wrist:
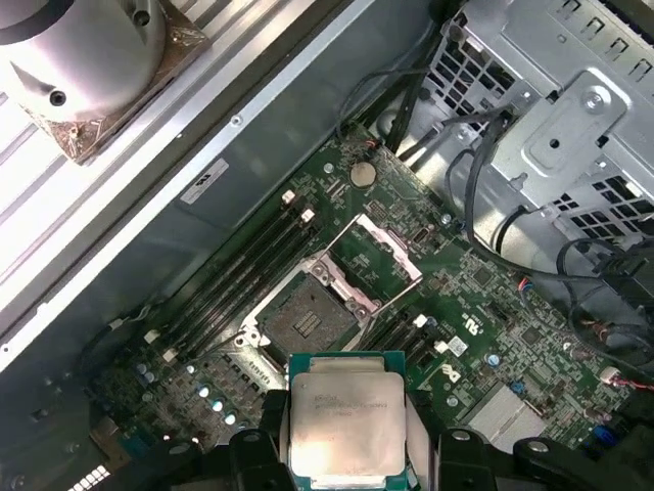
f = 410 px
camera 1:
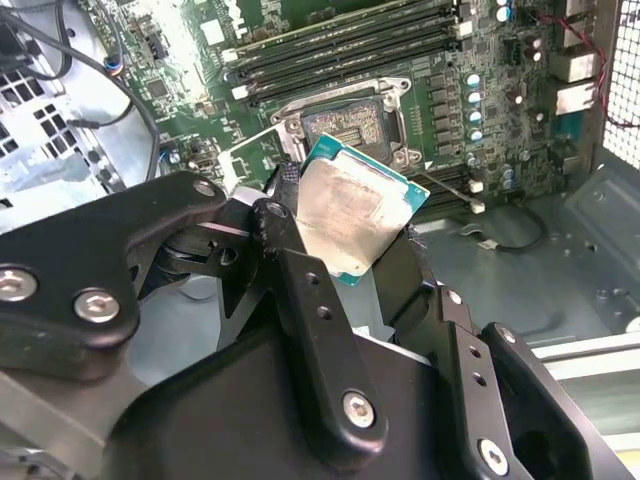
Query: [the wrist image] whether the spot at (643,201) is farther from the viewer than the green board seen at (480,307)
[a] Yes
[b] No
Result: b
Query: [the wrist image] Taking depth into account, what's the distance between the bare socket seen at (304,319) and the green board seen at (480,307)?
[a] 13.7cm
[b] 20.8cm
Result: a
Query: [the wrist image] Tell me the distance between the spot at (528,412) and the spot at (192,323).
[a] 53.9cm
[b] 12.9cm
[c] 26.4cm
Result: c
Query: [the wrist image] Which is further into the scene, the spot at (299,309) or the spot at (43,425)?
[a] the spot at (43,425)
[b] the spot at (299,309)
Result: b
